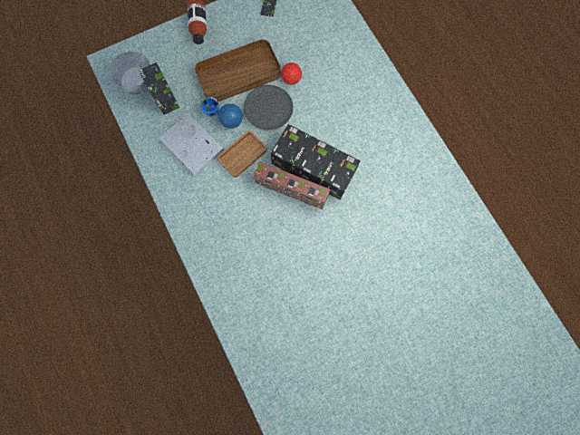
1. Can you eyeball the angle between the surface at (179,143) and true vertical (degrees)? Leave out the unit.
90
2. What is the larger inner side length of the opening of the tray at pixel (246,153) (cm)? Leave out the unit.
11.1
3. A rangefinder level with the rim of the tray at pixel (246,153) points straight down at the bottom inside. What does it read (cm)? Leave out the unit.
1.3
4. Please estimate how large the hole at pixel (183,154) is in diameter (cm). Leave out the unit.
2.1
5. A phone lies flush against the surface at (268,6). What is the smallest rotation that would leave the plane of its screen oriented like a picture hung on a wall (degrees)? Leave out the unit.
89
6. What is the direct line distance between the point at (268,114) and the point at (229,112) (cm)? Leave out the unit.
12.1
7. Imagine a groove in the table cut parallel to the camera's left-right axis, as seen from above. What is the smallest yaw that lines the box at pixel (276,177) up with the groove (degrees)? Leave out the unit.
22
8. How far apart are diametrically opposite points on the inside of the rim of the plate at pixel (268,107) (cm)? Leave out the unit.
13.5
